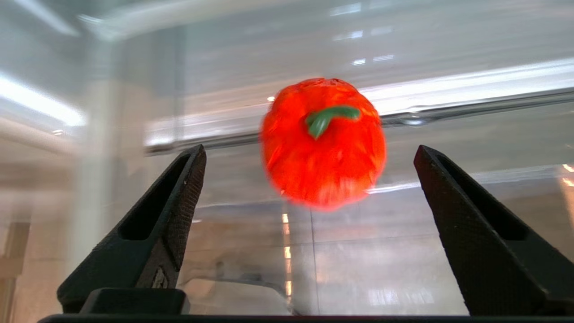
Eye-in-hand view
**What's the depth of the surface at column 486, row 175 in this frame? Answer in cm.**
24.1 cm from the camera.

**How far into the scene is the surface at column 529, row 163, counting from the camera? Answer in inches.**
Close to 9.3 in.

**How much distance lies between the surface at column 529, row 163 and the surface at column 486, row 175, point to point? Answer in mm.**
Around 35 mm, point to point.

